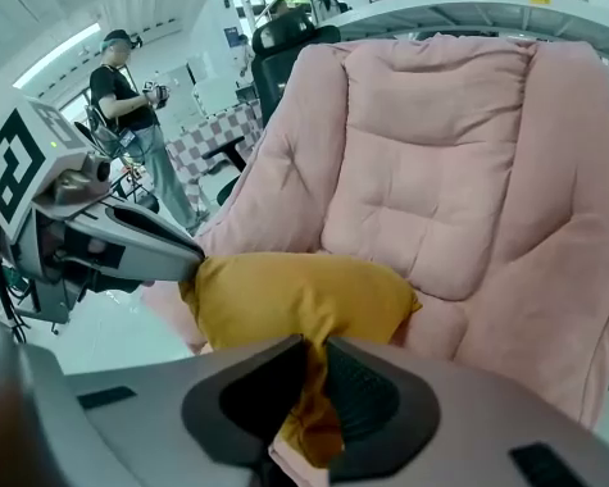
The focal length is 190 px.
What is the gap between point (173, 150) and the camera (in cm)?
106.5

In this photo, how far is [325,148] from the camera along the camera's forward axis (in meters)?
0.40

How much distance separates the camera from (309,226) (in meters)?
0.43

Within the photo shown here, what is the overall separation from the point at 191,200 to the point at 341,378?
152.8 cm

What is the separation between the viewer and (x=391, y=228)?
0.38 metres

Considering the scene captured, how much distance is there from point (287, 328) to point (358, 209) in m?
0.35

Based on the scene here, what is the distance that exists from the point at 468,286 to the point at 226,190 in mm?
951

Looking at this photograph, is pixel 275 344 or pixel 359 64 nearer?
pixel 275 344

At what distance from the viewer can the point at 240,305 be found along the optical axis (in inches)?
5.13

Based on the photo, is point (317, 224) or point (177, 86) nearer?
point (317, 224)

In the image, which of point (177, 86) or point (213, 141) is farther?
point (177, 86)

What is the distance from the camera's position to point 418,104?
27.4 cm

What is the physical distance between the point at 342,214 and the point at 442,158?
0.782ft

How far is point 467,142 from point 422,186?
0.384 feet

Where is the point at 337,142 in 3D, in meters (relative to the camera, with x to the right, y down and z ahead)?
(0.074, -0.229, 0.405)

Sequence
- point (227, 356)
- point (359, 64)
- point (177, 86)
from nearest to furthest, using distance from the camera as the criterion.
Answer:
point (227, 356), point (359, 64), point (177, 86)

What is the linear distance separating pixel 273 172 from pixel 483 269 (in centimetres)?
43.3

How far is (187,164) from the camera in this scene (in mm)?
1158

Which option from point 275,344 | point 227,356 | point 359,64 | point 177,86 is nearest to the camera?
point 227,356

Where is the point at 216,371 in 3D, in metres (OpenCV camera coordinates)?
(-0.035, 0.049, 0.064)

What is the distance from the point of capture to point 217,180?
7.936ft

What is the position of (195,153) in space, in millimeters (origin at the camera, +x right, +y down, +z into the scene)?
(-746, -610, 1156)

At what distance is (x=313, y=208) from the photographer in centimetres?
43.3
